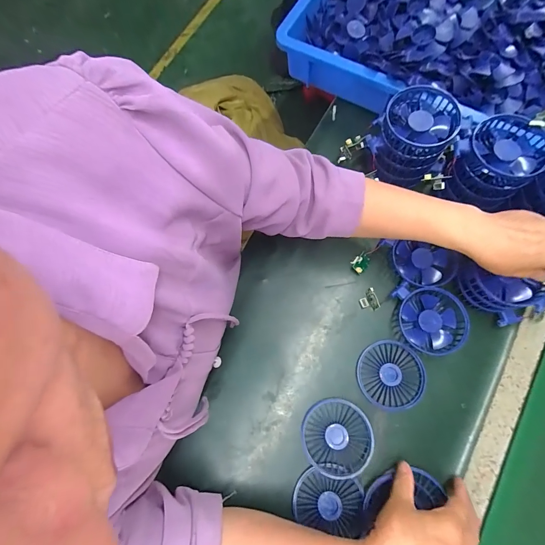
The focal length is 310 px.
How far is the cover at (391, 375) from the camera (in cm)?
41.6
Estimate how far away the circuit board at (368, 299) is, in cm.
44.7
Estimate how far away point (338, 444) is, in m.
0.388
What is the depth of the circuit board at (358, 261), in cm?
45.8
